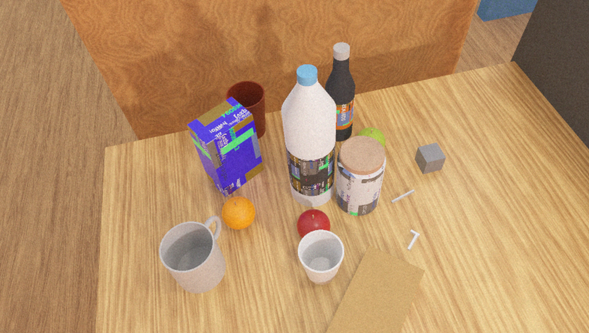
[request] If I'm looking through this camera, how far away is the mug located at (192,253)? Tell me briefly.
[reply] 780 mm.
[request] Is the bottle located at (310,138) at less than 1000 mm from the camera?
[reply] yes
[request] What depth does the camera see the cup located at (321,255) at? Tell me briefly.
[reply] Roughly 756 mm from the viewpoint.
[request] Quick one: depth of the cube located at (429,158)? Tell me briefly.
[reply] Roughly 829 mm from the viewpoint.
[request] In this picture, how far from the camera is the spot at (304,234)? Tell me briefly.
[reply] Its depth is about 747 mm.
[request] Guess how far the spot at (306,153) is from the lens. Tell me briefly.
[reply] 689 mm, roughly.
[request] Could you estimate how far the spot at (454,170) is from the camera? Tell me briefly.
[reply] It's roughly 858 mm from the lens.
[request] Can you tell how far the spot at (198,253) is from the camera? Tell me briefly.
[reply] Somewhere near 779 mm.
